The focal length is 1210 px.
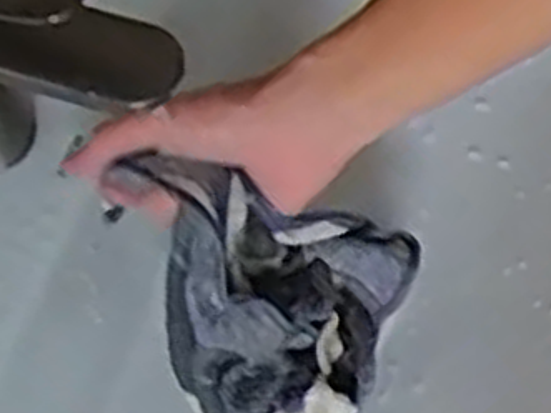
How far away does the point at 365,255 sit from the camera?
2.254 feet

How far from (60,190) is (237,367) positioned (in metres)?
0.135

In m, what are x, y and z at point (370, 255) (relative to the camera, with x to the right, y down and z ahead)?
(0.054, 0.028, 0.688)

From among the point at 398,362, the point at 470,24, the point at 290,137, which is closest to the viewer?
the point at 470,24

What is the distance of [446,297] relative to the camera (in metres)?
0.729

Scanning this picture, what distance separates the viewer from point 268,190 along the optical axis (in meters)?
0.630

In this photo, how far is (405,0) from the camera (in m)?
0.546

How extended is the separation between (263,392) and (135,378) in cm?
10.2

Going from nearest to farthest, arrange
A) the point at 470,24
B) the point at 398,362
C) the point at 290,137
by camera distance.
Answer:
the point at 470,24 < the point at 290,137 < the point at 398,362

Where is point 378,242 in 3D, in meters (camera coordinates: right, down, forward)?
(0.059, 0.021, 0.694)

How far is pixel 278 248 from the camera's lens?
67.1 centimetres

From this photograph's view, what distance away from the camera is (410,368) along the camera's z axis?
715mm

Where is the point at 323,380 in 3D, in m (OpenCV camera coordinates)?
(0.027, 0.095, 0.662)

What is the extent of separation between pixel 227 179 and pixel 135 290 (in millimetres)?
140

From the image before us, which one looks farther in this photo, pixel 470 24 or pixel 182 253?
pixel 182 253

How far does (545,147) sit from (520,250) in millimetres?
71

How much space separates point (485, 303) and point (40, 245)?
0.257 m

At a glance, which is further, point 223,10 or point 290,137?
point 223,10

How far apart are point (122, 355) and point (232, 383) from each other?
9.6 cm

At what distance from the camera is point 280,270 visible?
2.233 ft

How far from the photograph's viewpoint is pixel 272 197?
2.088 ft

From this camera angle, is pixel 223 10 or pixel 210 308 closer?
pixel 210 308

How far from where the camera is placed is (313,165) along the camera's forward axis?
605mm
